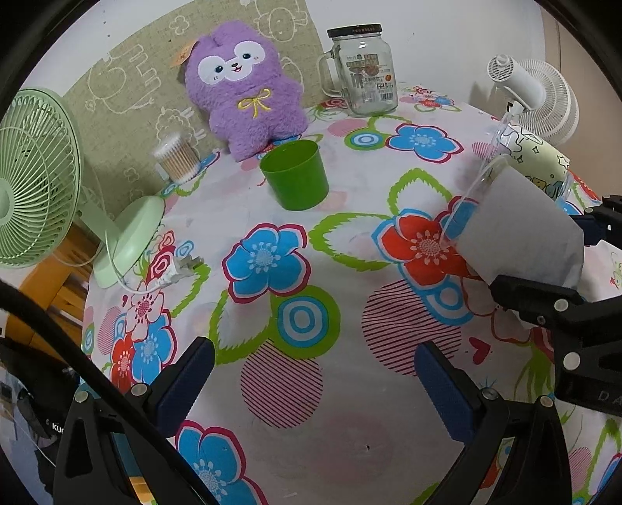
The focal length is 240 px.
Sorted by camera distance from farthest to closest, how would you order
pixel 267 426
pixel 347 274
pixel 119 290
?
pixel 119 290, pixel 347 274, pixel 267 426

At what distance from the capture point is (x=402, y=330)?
13.1 centimetres

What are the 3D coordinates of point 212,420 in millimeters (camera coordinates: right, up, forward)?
(-69, -102, 129)

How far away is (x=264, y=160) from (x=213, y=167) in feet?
0.589

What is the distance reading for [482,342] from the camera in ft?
0.365

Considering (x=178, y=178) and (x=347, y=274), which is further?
(x=178, y=178)

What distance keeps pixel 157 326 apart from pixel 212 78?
300 millimetres

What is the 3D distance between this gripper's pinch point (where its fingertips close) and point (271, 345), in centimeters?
3.5

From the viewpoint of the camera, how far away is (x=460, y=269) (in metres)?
0.139

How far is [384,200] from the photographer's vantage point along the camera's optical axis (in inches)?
7.43

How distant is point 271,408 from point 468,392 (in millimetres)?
109

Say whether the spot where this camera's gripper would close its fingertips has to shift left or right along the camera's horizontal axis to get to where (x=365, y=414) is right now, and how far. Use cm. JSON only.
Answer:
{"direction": "right", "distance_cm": 2.9}

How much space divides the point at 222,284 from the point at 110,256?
8.35 inches

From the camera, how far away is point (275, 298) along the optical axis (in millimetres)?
167

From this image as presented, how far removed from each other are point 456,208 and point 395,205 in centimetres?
5.3

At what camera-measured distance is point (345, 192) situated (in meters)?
0.206

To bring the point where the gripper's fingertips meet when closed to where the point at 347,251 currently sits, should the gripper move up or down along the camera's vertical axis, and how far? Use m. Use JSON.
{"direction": "up", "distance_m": 0.048}

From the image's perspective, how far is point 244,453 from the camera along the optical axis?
113mm

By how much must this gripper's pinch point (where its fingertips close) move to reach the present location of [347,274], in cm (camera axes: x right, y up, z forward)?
(2.4, 3.2, 3.1)

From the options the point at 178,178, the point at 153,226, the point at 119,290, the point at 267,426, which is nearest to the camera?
the point at 267,426

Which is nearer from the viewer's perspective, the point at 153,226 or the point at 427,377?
the point at 427,377

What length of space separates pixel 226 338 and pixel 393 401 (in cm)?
12.0

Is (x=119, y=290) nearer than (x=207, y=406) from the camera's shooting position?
No

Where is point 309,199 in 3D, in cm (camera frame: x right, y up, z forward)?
(-0.3, 6.2, 20.0)

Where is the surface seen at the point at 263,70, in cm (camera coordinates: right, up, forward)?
(-6.3, 25.6, 22.1)

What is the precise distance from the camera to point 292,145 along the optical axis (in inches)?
7.84

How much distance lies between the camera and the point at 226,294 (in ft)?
0.596
